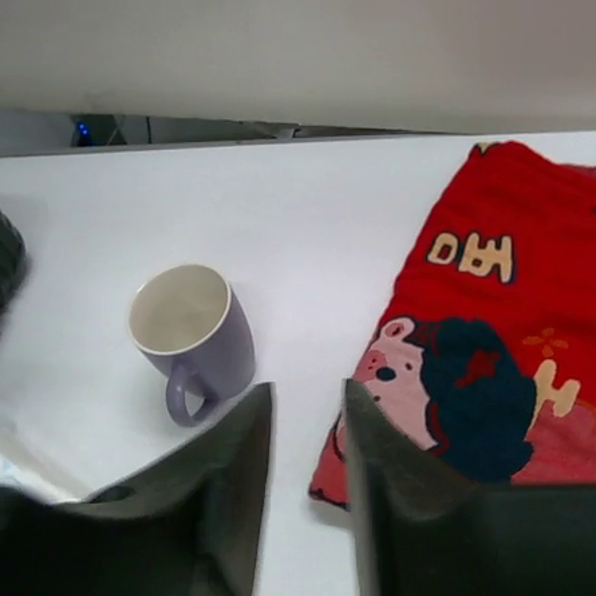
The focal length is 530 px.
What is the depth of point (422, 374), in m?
0.40
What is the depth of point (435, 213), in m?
0.49
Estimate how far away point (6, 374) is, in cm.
49.6
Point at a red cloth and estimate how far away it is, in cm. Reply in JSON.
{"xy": [563, 338], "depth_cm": 39.8}
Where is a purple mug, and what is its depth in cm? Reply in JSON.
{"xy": [188, 324], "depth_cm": 42.4}
